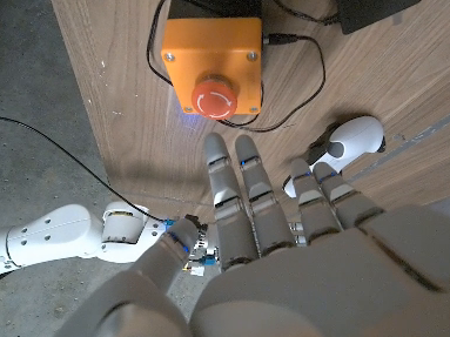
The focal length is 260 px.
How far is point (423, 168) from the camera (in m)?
0.475
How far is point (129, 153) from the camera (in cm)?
47.9
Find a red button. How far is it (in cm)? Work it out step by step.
Position in the image: (213, 96)
Endpoints: (193, 99), (236, 99)
Span in the image = 236 - 193 = 43 px
True span ≈ 3.7 cm
Distance from the camera = focal length · true span / span in the image = 260 · 3.7 / 43 = 22.4 cm
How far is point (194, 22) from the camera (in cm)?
21.1
